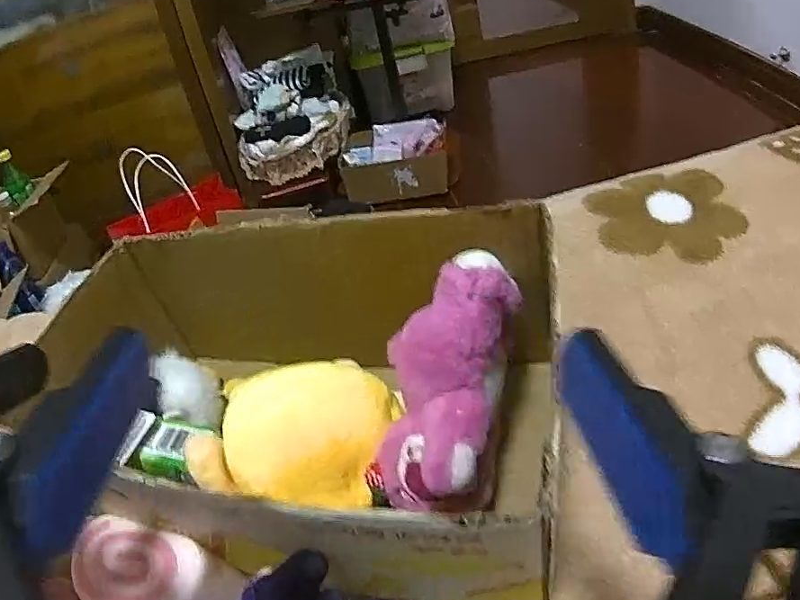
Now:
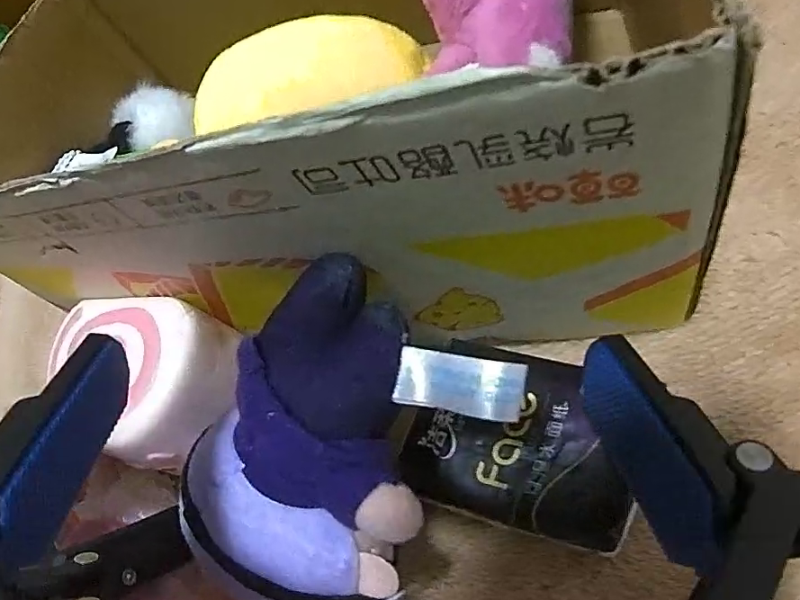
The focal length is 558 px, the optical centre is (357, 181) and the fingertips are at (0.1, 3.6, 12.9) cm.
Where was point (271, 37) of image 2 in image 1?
[287, 380]
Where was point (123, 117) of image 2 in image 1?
[154, 375]
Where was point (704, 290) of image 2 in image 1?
[555, 587]
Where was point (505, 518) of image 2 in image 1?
out of view
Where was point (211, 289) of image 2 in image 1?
[220, 540]
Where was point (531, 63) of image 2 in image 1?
[453, 460]
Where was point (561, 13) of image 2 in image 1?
[483, 418]
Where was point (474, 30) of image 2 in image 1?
[424, 421]
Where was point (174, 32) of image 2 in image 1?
[205, 317]
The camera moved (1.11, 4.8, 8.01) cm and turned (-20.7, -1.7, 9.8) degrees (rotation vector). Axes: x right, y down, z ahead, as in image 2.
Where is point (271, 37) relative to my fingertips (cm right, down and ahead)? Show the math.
Match in image 1: (287, 380)
Lens distortion: too large to triangulate
Depth by eye ≈ 17.4 cm
Right of the camera ≈ -2.8 cm
Down from the camera ≈ -4.7 cm
Offset = (right, down, depth) − fingertips = (-2.8, -4.7, 17.4) − (0.1, 3.6, 12.9) = (-2.9, -8.3, 4.5) cm
Between the fingers? no
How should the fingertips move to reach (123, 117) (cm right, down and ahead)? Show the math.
Match in image 1: (154, 375)
Lens distortion: noticeable, but triangulation still works here
Without the rotation = (154, 375) rotated by (20.7, 1.7, -9.8) degrees = (202, 194)
Parallax in x = 202 − 123 = 79 px
Pixels from centre = 202 − 357 = -155 px
Depth = (focal length × move right − pixels from centre × move ahead) ÷ parallax = (558 × 1.11 − (-155) × 8.01) ÷ 79 = (619.38 − (-1241.55)) ÷ 79 = 1860.93 ÷ 79 = 23.6 cm
Right of the camera ≈ -10.6 cm
Down from the camera ≈ -2.9 cm
Offset = (right, down, depth) − fingertips = (-10.6, -2.9, 23.6) − (0.1, 3.6, 12.9) = (-10.7, -6.5, 10.7) cm
Between the fingers? no
